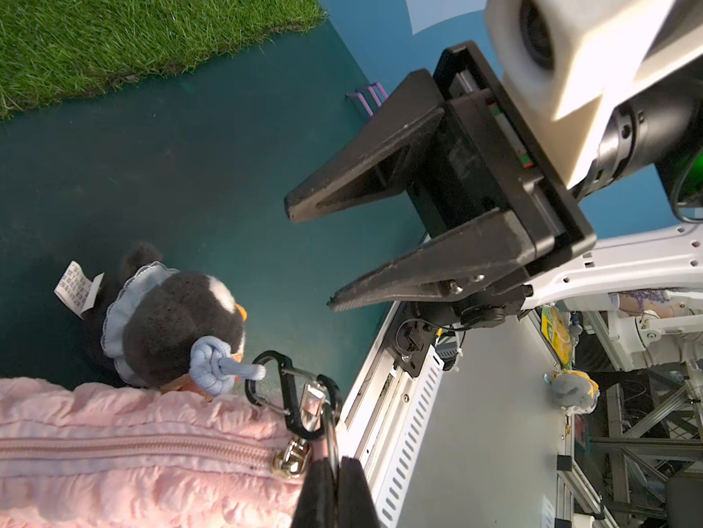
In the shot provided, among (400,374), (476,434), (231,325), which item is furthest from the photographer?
(476,434)

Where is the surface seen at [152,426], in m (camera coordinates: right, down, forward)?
(-0.082, 0.062, 0.133)

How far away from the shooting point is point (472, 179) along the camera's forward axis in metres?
0.16

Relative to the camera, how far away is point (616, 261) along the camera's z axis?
364 mm

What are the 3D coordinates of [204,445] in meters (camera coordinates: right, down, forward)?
(-0.060, 0.069, 0.132)

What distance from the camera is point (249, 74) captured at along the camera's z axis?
0.39m

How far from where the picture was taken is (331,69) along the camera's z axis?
50.1cm

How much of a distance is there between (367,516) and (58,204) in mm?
281

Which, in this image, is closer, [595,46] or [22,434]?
[595,46]

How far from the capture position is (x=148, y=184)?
277mm

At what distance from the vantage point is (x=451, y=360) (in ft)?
1.66

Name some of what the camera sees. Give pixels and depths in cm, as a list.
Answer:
- bag (75, 468): 12.3 cm

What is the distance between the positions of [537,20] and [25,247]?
29.4cm

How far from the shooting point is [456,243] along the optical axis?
0.465ft

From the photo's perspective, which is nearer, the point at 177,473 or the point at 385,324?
the point at 177,473

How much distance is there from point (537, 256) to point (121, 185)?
0.959 ft

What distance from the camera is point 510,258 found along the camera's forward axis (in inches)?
5.33

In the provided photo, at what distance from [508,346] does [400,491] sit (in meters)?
0.39
